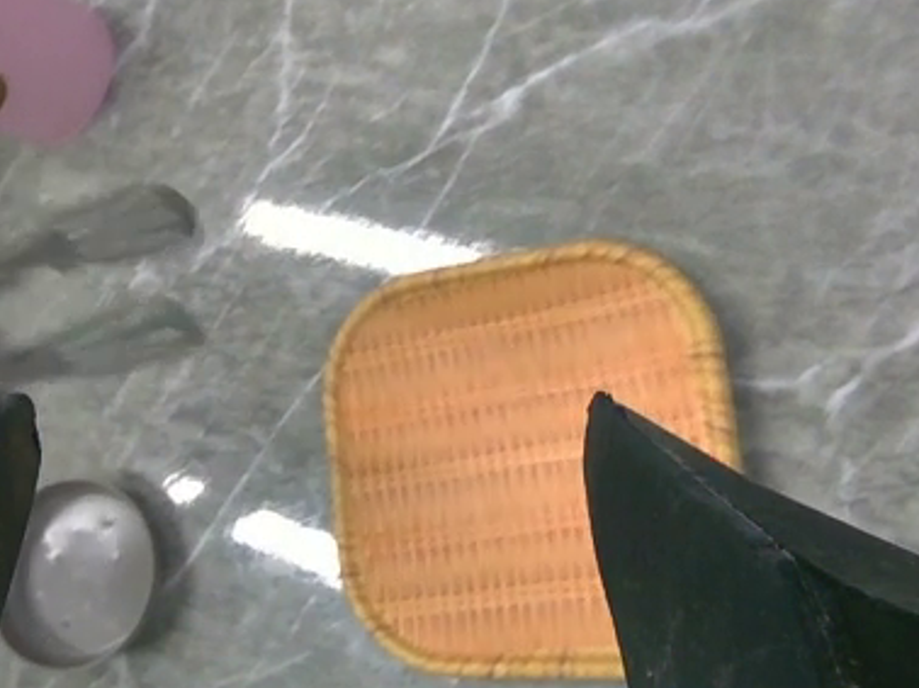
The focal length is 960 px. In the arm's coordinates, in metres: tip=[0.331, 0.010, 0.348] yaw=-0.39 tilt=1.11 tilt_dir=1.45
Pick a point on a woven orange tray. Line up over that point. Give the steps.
Woven orange tray: pixel (463, 373)
Going straight down, the gripper lands at: (681, 450)
Error right in the picture ≈ -0.103 m
Error up in the picture ≈ 0.040 m
Picture right, in the arm's axes = (cos(yaw), sin(yaw)) = (cos(-0.39), sin(-0.39)) = (0.925, -0.380)
Picture up, in the arm's axes = (-sin(yaw), cos(yaw)) = (0.380, 0.925)
Move = error right · picture right + error up · picture up = -0.103 · (0.925, -0.380) + 0.040 · (0.380, 0.925) = (-0.080, 0.076) m
Target = tip + move = (0.331, 0.010) + (-0.080, 0.076) = (0.251, 0.086) m
Length of the move = √((-0.080)² + 0.076²) = 0.110 m
Lined up already (within 0.02 m)? 0.110 ≥ 0.02, so no
